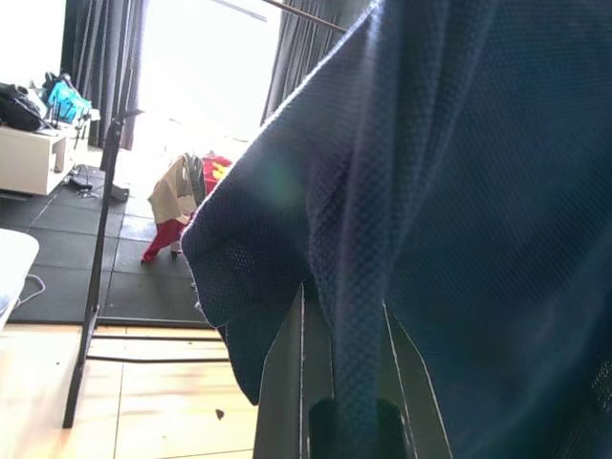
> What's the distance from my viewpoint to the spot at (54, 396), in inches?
It's roughly 42in from the lens.
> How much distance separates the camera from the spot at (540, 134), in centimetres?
The camera is 9cm from the spot at (540, 134).
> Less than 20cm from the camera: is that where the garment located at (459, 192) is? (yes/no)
Yes.
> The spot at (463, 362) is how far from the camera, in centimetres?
About 11cm from the camera.
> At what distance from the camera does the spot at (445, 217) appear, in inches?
Looks like 4in.
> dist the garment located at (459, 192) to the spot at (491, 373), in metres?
It's about 0.06m.
